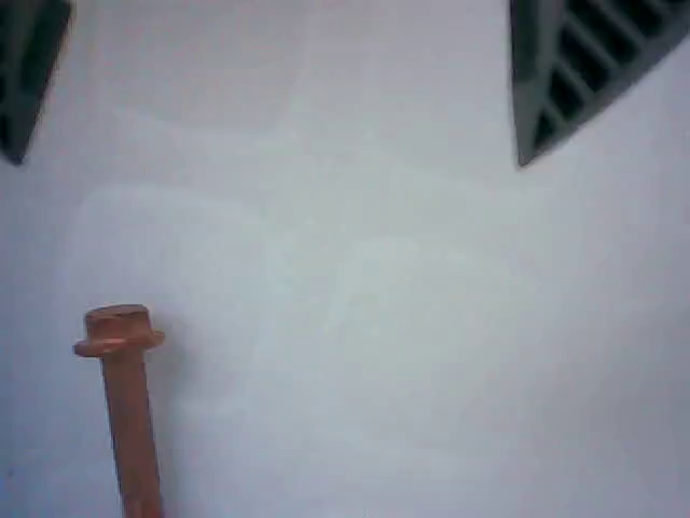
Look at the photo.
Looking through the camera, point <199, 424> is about 22.5 cm away.
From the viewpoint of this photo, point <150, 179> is 21.8 cm away.
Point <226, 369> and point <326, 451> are 6.1 cm apart.
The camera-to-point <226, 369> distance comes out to 22.5 cm.
